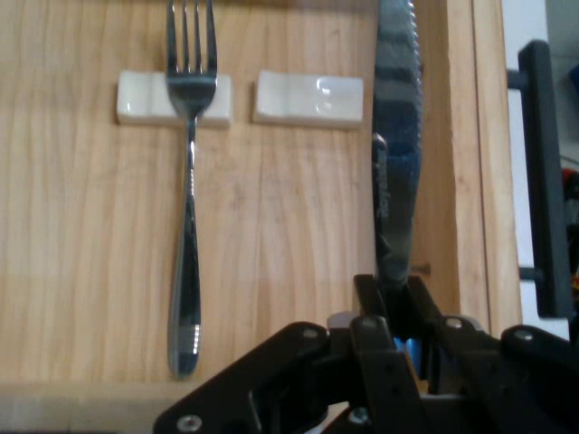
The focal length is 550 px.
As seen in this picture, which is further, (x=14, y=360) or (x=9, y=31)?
(x=9, y=31)

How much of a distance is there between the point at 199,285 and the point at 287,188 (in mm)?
90

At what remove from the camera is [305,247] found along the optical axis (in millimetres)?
373

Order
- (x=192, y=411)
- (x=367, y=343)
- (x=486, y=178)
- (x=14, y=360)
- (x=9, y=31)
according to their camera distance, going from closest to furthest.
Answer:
(x=192, y=411)
(x=367, y=343)
(x=486, y=178)
(x=14, y=360)
(x=9, y=31)

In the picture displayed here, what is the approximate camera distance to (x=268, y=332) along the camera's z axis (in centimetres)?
35.9

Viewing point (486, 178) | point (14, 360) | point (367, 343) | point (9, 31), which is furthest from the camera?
point (9, 31)

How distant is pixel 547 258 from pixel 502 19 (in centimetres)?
14.6

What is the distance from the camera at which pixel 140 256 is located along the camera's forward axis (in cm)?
36.2

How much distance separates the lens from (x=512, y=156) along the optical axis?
36.5cm

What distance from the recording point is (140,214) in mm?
368

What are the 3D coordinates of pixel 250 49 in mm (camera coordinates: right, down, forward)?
(-29, -122, 400)

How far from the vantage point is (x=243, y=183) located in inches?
14.92

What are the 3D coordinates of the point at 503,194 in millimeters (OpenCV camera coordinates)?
(114, -11, 295)

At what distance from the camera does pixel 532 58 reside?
0.369m

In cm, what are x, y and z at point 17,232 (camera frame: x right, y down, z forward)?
(-17.7, 1.1, 35.9)

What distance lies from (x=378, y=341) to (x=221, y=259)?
0.248m

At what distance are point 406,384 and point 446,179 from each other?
0.218m

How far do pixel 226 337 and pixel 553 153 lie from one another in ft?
0.796

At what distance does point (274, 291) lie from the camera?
1.198 feet

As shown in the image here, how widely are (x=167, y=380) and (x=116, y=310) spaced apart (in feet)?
0.182

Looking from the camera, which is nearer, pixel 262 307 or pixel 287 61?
pixel 262 307

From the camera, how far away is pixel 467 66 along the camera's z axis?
309mm

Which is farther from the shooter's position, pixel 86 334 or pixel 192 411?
pixel 86 334
